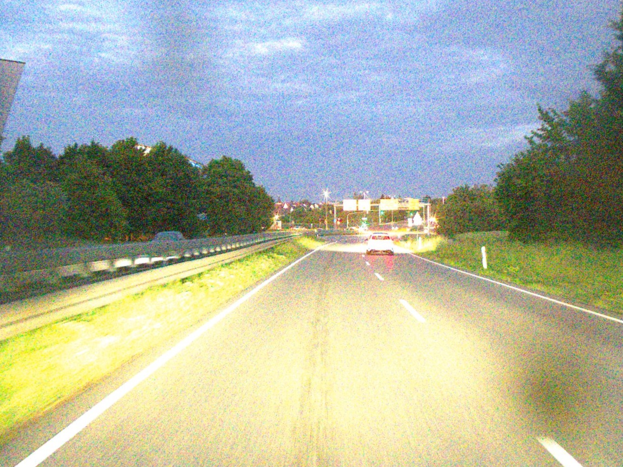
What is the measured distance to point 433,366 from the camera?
9.04 metres

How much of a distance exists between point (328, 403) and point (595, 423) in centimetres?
224

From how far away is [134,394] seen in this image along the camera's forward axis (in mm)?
7254

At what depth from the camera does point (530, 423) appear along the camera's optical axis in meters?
6.31

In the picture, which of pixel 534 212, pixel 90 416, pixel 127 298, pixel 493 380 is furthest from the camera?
pixel 534 212

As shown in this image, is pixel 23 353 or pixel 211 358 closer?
pixel 23 353

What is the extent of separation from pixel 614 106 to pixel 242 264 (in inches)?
992

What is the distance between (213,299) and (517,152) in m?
47.5

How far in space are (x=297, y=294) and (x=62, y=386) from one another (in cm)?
1212

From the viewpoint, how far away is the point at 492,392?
24.7ft

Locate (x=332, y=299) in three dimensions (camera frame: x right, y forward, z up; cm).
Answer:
(48, 1767, -140)

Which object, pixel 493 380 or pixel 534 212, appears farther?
pixel 534 212

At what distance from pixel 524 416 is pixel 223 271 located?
13271mm

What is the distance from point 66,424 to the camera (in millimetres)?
6236

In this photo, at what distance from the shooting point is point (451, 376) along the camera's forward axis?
27.2ft

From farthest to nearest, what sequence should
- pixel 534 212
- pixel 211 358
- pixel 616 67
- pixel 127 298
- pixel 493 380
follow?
pixel 534 212 > pixel 616 67 > pixel 127 298 > pixel 211 358 > pixel 493 380

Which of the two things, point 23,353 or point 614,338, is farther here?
point 614,338

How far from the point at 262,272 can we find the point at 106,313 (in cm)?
1504

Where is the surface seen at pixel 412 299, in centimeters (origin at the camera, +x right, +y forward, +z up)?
(231, 1783, -143)

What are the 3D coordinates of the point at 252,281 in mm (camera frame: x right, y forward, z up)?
(-1682, 22460, -1292)

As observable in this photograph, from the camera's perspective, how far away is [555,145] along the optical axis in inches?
1908

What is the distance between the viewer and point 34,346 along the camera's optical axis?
7.46m

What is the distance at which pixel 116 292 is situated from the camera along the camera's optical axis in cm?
1129
